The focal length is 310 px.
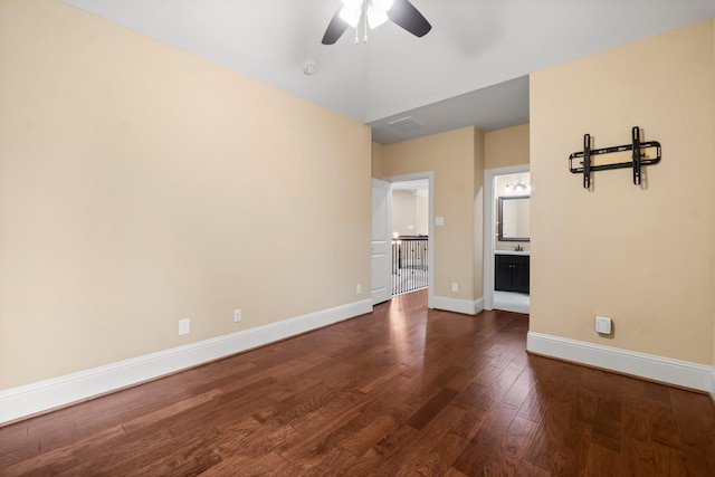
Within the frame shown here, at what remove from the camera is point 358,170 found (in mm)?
4379

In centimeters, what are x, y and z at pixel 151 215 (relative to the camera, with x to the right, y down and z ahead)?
(-167, -19, 248)

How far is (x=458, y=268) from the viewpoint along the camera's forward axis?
4.55 metres

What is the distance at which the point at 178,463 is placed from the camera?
1.56 metres

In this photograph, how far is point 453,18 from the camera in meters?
2.80

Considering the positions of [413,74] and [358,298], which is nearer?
[413,74]

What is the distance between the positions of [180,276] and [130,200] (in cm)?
72

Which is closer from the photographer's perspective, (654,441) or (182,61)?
(654,441)

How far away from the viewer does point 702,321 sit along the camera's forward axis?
7.49 ft

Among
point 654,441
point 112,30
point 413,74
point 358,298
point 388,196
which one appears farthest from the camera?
point 388,196

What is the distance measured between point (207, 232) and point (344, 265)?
6.14 ft

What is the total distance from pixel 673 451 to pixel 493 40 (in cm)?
328

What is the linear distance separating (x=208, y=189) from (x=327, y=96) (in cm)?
185

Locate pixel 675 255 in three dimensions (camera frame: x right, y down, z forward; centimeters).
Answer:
(247, 13, 238)

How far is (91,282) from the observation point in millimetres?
2197

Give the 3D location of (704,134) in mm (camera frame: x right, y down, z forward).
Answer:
(2563, -768, 2264)

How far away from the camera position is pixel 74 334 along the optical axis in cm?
213

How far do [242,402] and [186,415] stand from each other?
35 cm

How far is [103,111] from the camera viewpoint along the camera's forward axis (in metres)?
2.25

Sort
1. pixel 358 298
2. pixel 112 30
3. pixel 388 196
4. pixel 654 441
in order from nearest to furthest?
pixel 654 441
pixel 112 30
pixel 358 298
pixel 388 196

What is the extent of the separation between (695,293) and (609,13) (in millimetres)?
2264

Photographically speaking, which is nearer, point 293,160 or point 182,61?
point 182,61

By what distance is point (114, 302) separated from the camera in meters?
2.30
